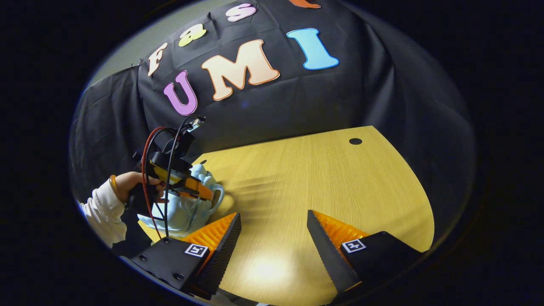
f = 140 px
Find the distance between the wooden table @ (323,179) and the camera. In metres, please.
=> 0.386 metres.
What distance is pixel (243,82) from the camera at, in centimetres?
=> 56.3 centimetres.
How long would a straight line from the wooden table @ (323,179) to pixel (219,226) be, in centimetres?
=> 34.5 centimetres.
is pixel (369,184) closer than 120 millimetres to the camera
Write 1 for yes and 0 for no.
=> 0
